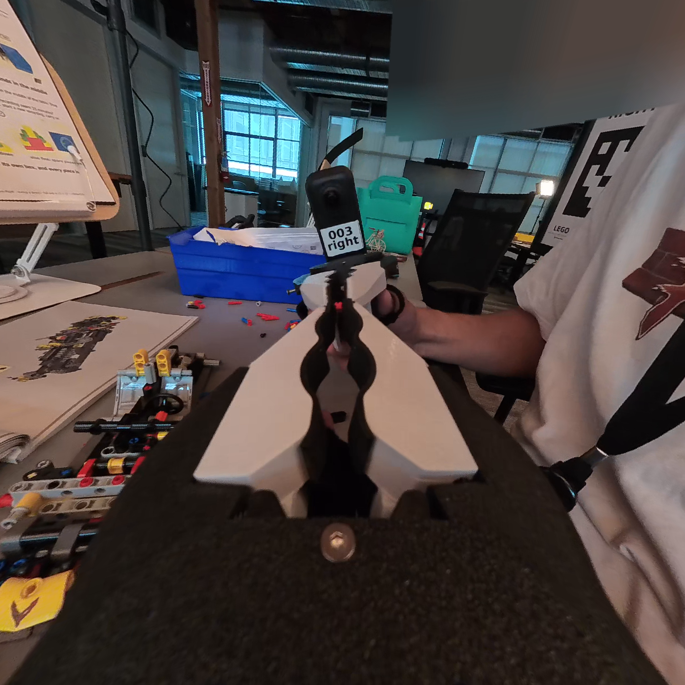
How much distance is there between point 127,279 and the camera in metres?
0.560

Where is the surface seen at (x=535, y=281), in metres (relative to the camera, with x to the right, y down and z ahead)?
(0.255, -0.081, 0.380)

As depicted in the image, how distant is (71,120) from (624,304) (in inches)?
28.85

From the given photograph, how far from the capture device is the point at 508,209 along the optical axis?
111.8cm

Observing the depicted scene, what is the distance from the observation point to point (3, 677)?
0.119 meters

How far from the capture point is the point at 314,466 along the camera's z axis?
7.5 centimetres

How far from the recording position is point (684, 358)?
0.184m

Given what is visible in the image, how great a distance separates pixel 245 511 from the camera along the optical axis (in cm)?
5.9

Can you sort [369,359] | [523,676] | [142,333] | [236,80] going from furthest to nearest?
1. [236,80]
2. [142,333]
3. [369,359]
4. [523,676]

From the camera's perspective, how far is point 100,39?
3501 millimetres

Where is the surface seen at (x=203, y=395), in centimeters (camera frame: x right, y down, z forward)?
(-13.7, 5.3, 28.4)

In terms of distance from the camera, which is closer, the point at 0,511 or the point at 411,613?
the point at 411,613

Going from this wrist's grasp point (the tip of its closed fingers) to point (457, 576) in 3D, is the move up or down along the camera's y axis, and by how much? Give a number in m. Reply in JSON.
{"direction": "down", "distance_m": 0.052}

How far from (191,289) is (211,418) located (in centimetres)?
51.9

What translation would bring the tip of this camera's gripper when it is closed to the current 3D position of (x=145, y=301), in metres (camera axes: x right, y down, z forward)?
(-0.328, -0.053, 0.325)

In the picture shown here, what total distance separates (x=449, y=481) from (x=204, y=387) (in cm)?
29.3

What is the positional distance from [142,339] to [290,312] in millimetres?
232

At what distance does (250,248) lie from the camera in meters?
0.491

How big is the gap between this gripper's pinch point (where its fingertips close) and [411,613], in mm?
123

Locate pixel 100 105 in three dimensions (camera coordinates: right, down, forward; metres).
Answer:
(-3.053, -2.981, 3.619)

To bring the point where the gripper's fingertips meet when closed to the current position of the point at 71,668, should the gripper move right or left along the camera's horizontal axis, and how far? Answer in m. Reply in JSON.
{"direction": "left", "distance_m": 0.036}

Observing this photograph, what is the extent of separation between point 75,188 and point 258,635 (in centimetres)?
59.8

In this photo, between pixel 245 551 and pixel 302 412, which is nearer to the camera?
pixel 245 551

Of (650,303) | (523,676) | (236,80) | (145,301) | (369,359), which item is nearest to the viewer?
(523,676)

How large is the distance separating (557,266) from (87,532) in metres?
0.482

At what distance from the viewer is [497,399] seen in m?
1.680

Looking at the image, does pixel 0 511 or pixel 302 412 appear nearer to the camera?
pixel 302 412
